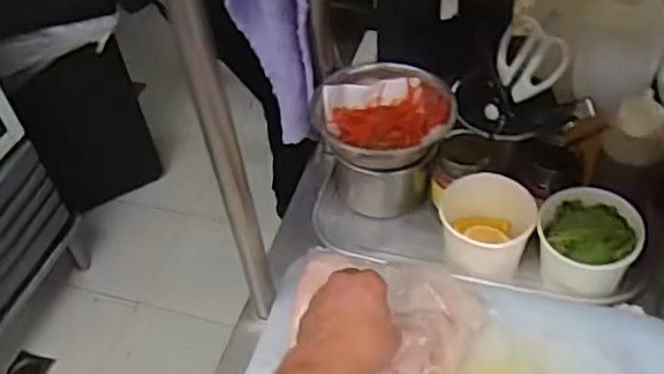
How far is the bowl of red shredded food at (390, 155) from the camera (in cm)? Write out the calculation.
Edges: (311, 115), (455, 115)
True span ≈ 15.5 cm
Span in the image = 455 − 311 = 144 px
Focal length ≈ 690 px
Distance = focal length × true span / span in the image = 690 × 15.5 / 144 = 74.3 cm
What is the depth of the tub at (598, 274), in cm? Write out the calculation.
Edges: (592, 187), (592, 297)
True span ≈ 11.0 cm
Span in the image = 297 − 187 = 110 px
Distance = focal length × true span / span in the image = 690 × 11.0 / 110 = 69.0 cm
